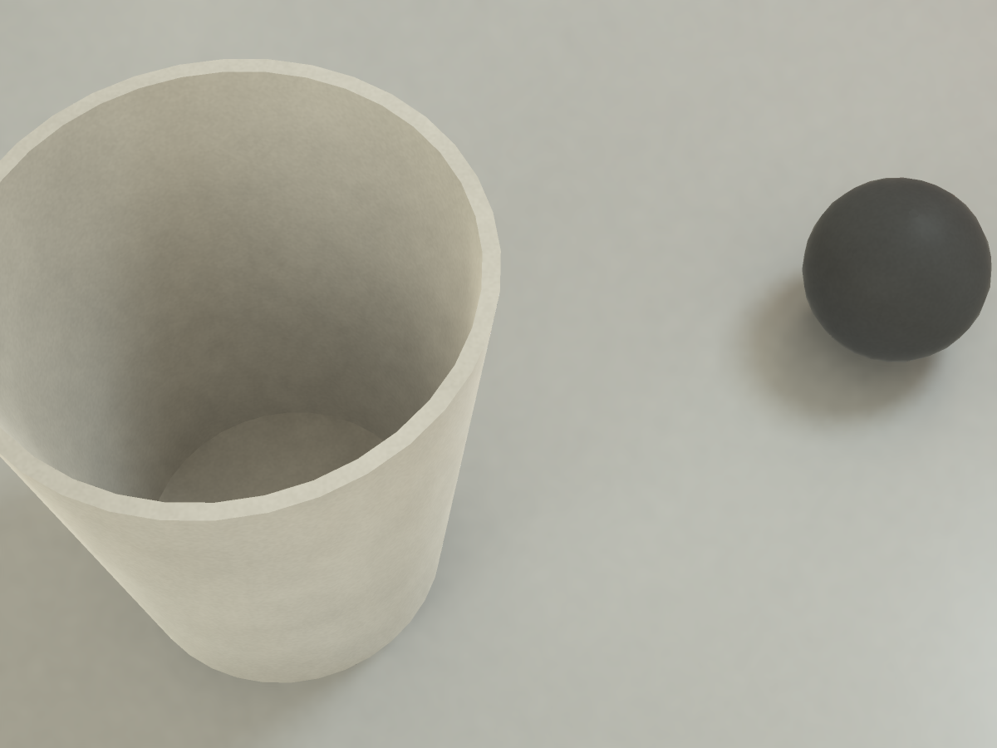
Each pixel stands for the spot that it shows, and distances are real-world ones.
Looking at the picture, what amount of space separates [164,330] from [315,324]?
1.20 inches

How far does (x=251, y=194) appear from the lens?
1.038 feet

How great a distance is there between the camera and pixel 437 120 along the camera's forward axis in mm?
415

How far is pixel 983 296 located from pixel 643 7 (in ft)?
0.423

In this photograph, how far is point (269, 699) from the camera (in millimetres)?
335

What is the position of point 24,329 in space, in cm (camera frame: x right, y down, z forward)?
(-8.3, -0.8, 29.5)

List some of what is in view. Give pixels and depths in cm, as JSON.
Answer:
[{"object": "cup", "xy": [248, 351], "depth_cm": 34.9}]

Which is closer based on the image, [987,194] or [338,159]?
[338,159]

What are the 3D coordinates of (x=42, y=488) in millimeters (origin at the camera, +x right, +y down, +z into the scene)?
(-69, 17, 255)

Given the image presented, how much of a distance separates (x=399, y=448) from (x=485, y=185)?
0.161 meters

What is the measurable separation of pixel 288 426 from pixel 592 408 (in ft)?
0.218

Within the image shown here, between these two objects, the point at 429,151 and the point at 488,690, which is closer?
the point at 429,151

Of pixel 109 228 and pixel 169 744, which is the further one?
pixel 169 744

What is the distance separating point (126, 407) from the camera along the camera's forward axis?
33.5 centimetres

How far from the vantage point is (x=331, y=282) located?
1.088ft

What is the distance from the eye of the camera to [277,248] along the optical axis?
327 mm

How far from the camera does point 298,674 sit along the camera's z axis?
332 millimetres

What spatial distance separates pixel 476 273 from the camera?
10.97 inches
